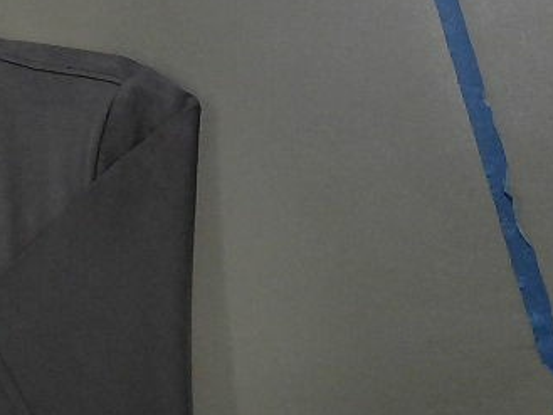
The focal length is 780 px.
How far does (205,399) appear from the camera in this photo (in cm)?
35.5

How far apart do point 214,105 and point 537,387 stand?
0.619ft

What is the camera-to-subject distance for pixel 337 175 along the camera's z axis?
35.6cm

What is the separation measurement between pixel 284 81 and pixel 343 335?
0.12 meters

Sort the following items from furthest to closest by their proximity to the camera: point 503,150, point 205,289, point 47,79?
1. point 47,79
2. point 205,289
3. point 503,150

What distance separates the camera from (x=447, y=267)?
0.34 meters

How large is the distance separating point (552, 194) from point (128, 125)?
0.656 feet

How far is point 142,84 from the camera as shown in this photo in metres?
0.39

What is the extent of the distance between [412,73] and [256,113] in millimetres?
76

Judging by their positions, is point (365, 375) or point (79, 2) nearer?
point (365, 375)

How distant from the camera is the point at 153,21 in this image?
0.39 metres

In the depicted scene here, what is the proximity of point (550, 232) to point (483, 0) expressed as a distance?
108mm

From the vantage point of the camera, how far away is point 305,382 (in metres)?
0.34

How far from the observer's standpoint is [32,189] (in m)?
0.40

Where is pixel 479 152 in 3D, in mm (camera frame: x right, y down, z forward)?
(88, -24, 341)

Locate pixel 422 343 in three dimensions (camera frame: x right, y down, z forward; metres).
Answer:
(0.061, 0.056, 0.335)

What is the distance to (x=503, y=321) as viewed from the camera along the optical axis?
32.9 cm

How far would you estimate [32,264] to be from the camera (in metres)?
0.39

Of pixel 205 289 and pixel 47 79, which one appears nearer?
pixel 205 289

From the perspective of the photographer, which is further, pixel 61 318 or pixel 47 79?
pixel 47 79

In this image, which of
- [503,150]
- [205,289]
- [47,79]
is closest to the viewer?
[503,150]

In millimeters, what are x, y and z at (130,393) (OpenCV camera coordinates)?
(-67, 85, 363)

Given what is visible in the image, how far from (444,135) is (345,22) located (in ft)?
0.24
